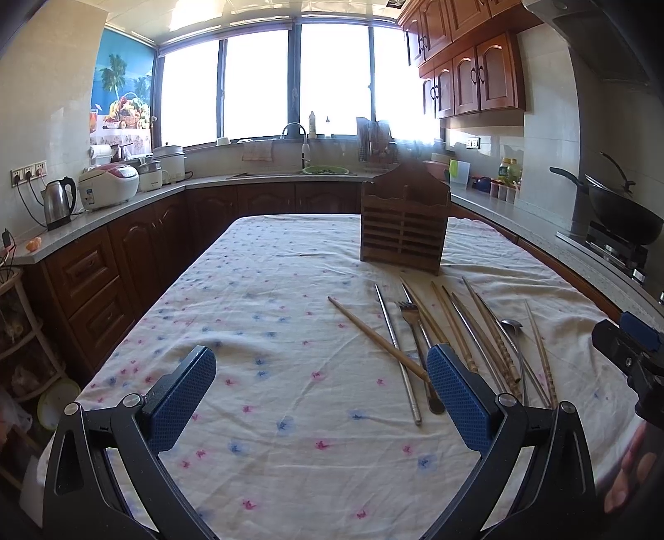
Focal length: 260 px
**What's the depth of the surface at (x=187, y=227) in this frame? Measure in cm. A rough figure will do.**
Estimated at 148 centimetres.

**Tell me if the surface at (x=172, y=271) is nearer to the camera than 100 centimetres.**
No.

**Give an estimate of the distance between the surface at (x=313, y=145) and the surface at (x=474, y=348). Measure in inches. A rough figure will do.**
Roughly 74 inches.

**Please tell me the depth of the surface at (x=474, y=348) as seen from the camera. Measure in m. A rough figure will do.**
Close to 0.24 metres.

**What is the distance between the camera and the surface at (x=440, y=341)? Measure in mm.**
Maybe 250 millimetres.

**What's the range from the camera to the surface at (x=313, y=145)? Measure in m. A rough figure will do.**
1.78 metres or so.

